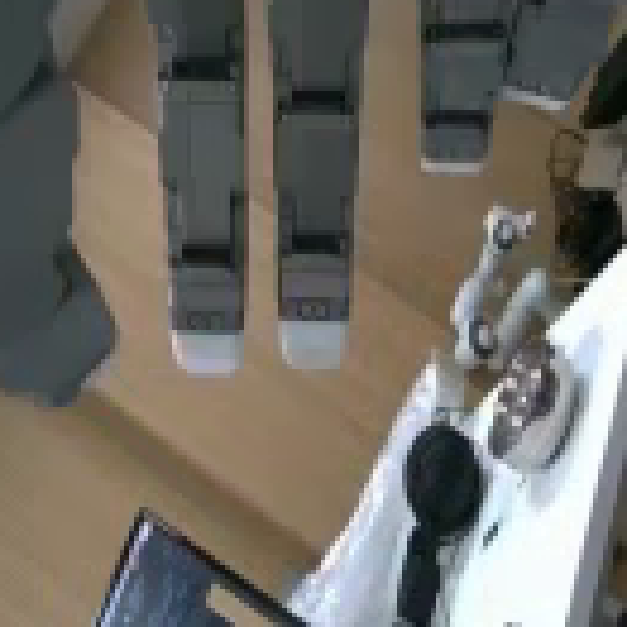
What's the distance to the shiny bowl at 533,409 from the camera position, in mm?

680mm

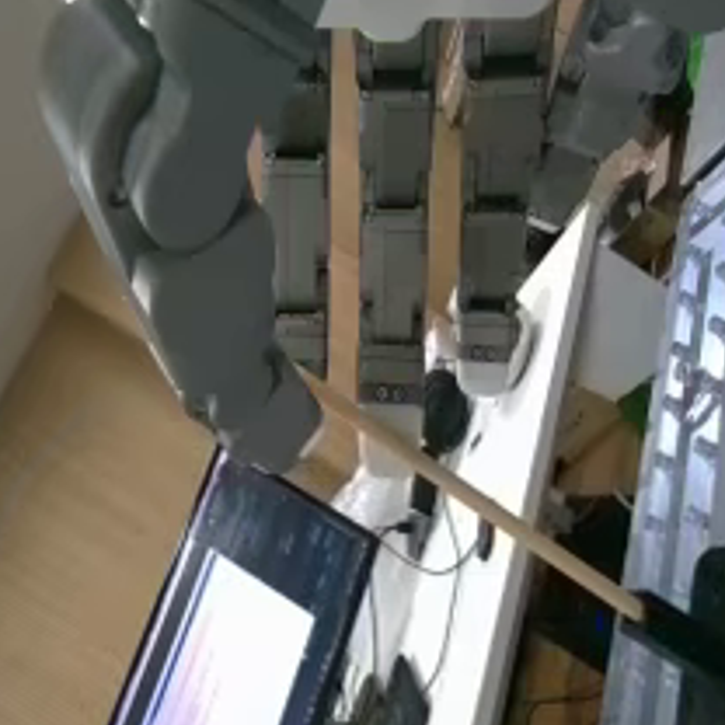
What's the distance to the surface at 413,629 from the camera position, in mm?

747mm

